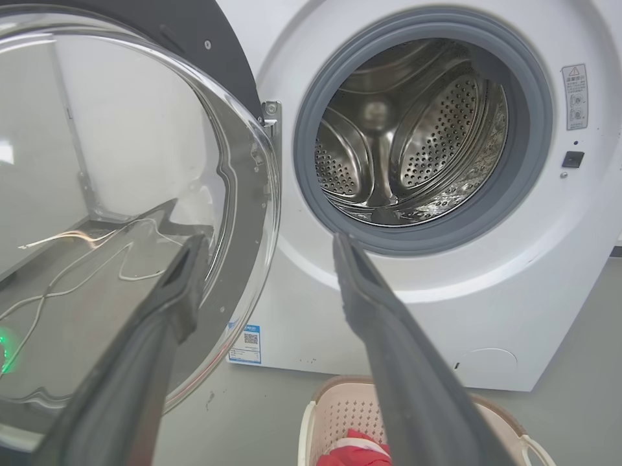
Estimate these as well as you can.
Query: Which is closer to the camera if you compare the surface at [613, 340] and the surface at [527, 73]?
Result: surface at [527, 73]
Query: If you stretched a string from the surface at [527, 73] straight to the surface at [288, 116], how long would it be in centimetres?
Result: 30.4
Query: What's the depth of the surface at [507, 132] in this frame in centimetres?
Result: 46.7
